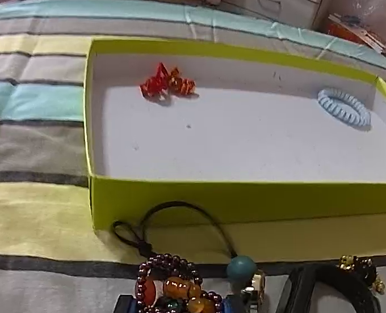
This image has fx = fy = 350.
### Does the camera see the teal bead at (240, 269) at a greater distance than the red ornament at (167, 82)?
Nope

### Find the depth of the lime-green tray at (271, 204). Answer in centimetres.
I'd say 17.1 cm.

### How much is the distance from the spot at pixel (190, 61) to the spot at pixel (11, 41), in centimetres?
About 17.8 cm, straight-line.

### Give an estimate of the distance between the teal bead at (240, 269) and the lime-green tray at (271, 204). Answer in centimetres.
I'd say 3.8 cm.

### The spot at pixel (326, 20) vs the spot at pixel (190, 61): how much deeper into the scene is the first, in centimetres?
The spot at pixel (326, 20) is 112.3 cm farther back.

